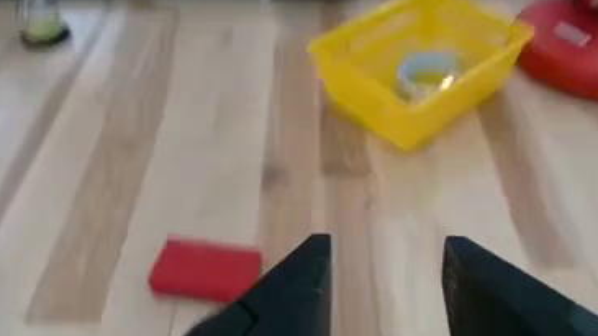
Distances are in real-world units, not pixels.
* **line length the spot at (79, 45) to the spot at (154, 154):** 19.1 centimeters
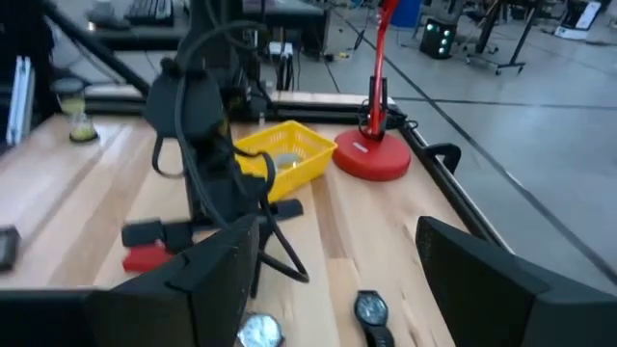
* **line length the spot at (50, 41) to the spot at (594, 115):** 446.6 centimeters
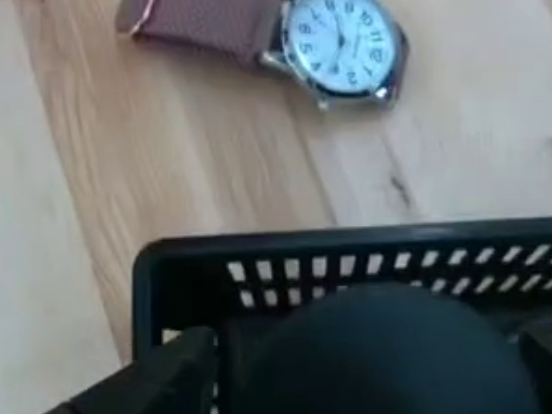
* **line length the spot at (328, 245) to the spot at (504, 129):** 9.6 centimeters
